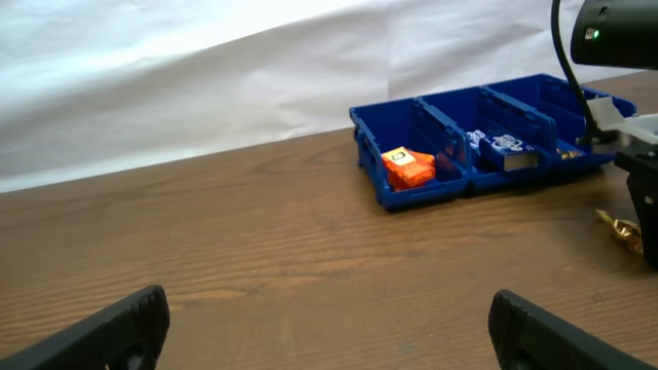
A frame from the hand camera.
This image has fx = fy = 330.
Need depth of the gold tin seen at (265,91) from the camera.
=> This photo doesn't show any gold tin.
Distance of the tray seen at (412,197) from the lens?
=> About 37.8 cm.
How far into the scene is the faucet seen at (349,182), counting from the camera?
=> I'd need a view that shows the faucet, and this one doesn't.
is there a gold candy here
True or false?
=> True.
Point (26,81) is how far from the camera?
=> About 52.3 cm.
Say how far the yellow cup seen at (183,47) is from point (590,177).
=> I'd need a view that shows the yellow cup, and this one doesn't.
